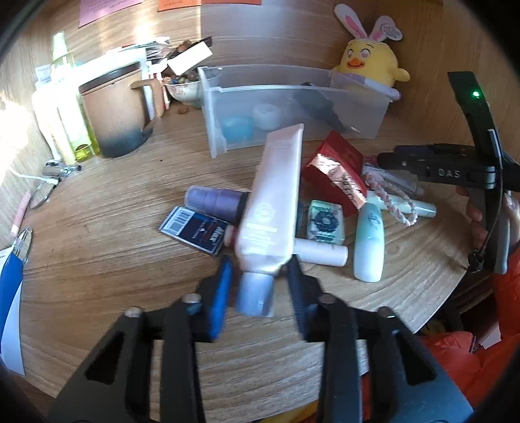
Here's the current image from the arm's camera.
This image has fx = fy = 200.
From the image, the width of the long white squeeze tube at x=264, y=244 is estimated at 3 centimetres.
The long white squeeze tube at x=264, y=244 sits 11 centimetres from the camera.
